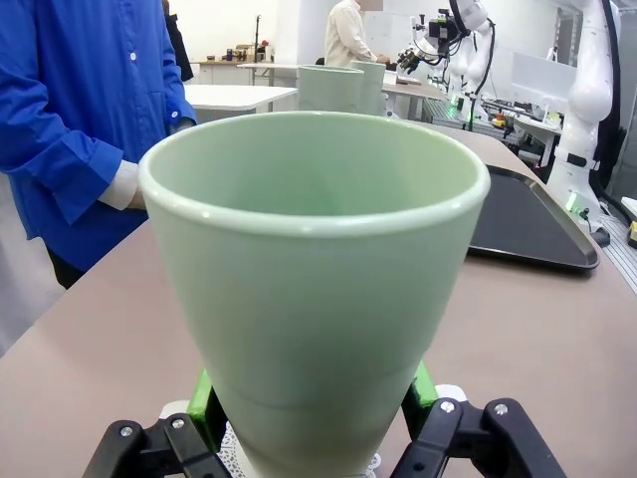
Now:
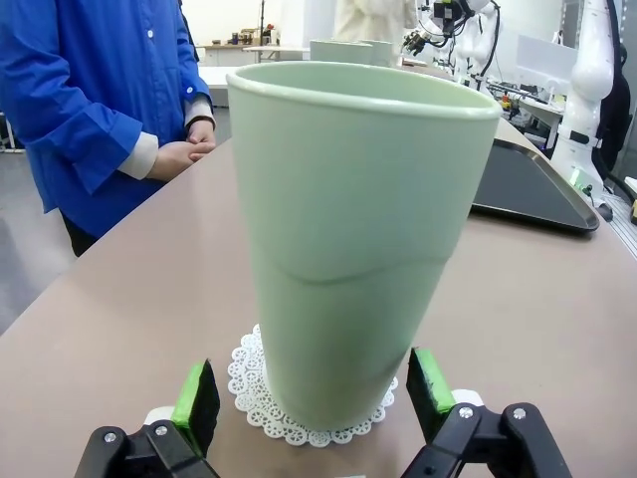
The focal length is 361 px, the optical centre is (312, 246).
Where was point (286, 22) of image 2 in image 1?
[280, 38]
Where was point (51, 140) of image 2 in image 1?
[28, 170]
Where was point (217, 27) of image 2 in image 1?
[213, 42]
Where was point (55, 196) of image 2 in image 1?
[36, 225]
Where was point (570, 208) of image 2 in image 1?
[570, 243]
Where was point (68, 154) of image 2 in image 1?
[46, 184]
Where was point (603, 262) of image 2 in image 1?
[603, 304]
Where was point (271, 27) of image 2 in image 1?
[265, 43]
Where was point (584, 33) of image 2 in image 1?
[583, 52]
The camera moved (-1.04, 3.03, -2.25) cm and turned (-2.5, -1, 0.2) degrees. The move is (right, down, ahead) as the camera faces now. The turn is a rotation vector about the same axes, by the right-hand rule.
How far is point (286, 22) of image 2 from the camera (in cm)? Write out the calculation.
Match in image 1: (280, 38)
Lens distortion: too large to triangulate
Depth: about 364.8 cm
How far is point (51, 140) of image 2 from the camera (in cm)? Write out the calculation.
Match in image 1: (28, 170)
Lens distortion: too large to triangulate
Depth: about 39.3 cm
